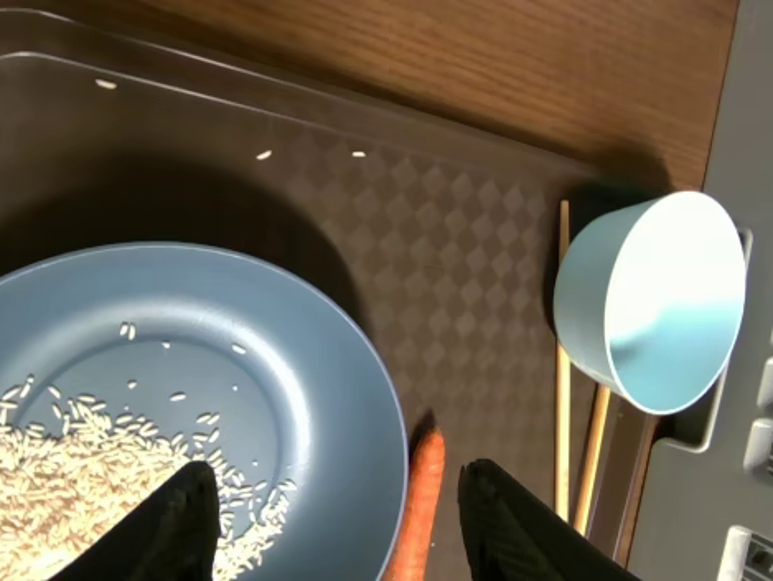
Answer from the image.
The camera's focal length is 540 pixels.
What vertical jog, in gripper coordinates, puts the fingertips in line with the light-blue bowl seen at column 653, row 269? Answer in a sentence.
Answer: The up/down move of the end effector in its own frame that lines it up with the light-blue bowl seen at column 653, row 269 is 2.2 in down.
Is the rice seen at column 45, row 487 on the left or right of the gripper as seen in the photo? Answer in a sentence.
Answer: Relative to the gripper, the rice seen at column 45, row 487 is on the left.
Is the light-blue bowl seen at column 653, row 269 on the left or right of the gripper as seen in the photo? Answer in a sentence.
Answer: Relative to the gripper, the light-blue bowl is on the right.
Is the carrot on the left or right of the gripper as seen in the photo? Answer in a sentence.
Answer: Relative to the gripper, the carrot is on the right.
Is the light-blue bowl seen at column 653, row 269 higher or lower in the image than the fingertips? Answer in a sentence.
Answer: In the image, the light-blue bowl seen at column 653, row 269 appears higher than the fingertips.
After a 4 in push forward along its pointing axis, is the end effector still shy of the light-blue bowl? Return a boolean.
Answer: True
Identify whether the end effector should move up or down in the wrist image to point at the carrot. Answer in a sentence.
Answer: For the jaws to point directly at the carrot, the camera frame direction is down.
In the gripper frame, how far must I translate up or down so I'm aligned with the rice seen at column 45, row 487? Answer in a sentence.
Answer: Seen from the wrist camera, the rice seen at column 45, row 487 sits off the gripper axis vertically, at 3.5 in down.
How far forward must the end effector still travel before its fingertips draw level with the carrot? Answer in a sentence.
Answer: Along the gripper's pointing direction, the carrot lies ahead of the fingertips by 5.1 in.
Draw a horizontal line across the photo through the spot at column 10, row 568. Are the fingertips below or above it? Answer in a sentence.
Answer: In the photo, the fingertips are above the spot at column 10, row 568.
